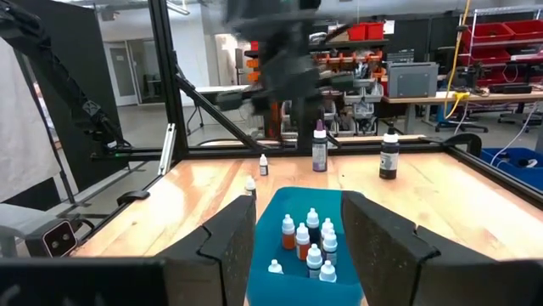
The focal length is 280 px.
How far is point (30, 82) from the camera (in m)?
2.550
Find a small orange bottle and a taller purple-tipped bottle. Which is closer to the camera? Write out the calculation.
Small orange bottle: pixel (289, 237), depth ≈ 39.1 cm
Taller purple-tipped bottle: pixel (319, 133), depth ≈ 65.5 cm
Compare the depths: 39.1 < 65.5
Closer: small orange bottle
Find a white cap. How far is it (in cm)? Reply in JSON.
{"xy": [311, 221], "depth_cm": 38.4}
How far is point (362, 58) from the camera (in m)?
2.367
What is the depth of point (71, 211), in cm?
289.8
